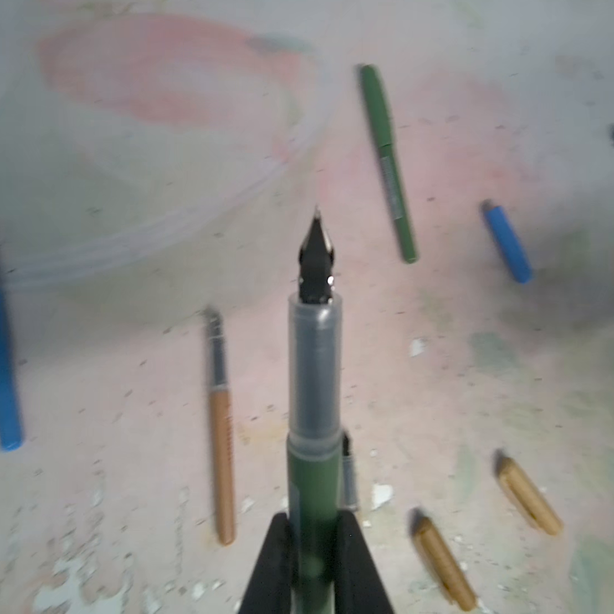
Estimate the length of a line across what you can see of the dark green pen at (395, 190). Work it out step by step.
True size ≈ 14.3 cm
Edge pixels: (366, 65), (413, 262)
Size in the image = √((413 − 366)² + (262 − 65)²) = 203 px
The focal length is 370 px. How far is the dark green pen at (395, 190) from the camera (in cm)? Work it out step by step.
Distance = focal length × true size / size in the image = 370 × 14.3 / 203 = 26.1 cm
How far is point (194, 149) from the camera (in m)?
0.242
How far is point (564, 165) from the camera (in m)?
0.320
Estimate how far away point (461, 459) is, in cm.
26.1
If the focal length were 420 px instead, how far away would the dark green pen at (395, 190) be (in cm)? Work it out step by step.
Distance = focal length × true size / size in the image = 420 × 14.3 / 203 = 29.6 cm
